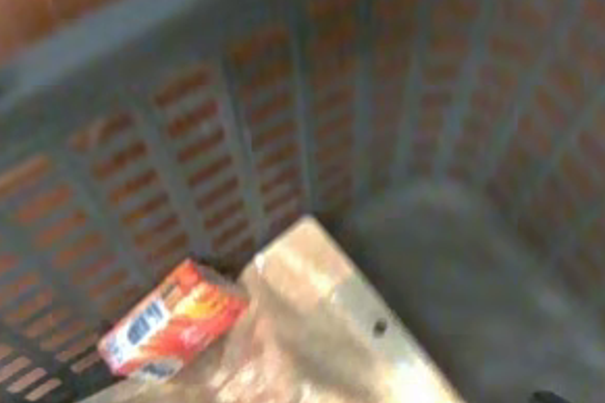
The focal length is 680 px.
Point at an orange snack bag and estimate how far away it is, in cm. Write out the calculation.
Pixel: (194, 306)
Edge pixels: (120, 375), (223, 278)
Size in the image = √((223 - 120)² + (375 - 278)²) = 141 px
Actual size ≈ 7.7 cm
Depth = focal length × actual size / size in the image = 680 × 7.7 / 141 = 37.1 cm
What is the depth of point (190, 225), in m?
0.350
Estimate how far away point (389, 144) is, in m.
0.405
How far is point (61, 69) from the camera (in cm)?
23.2
